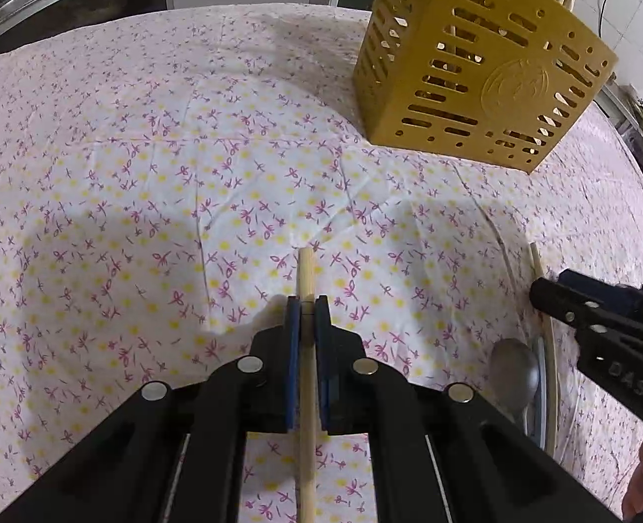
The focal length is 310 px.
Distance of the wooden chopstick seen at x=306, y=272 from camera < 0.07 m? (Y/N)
N.
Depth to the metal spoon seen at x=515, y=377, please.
0.132 m.
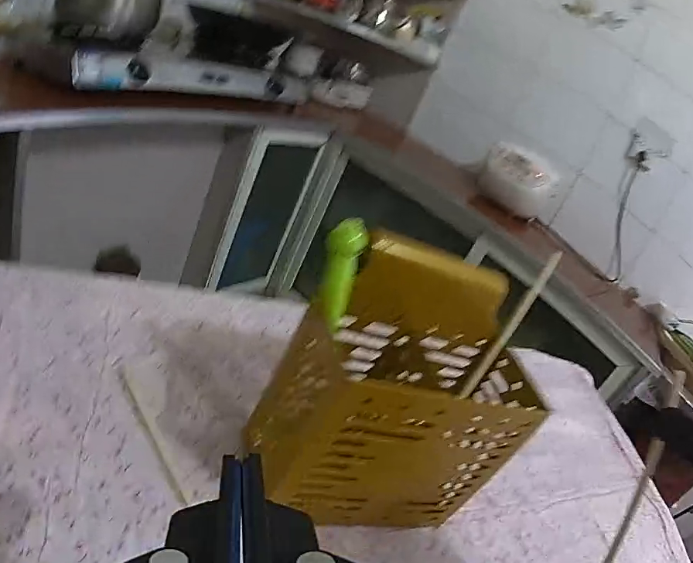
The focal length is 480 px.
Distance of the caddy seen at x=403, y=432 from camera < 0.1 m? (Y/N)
N.
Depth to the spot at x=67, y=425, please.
0.246 m.
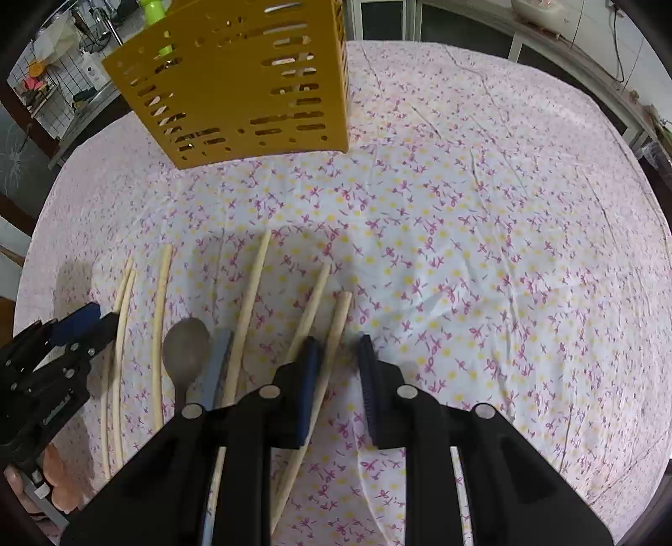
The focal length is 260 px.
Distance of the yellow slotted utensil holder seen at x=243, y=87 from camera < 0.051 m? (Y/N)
N.
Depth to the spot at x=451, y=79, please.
0.193 m.
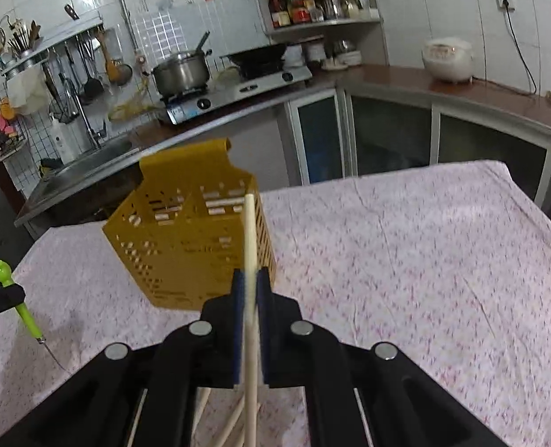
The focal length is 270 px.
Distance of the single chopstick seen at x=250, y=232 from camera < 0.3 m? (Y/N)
Y.
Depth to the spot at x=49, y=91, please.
0.904 m.
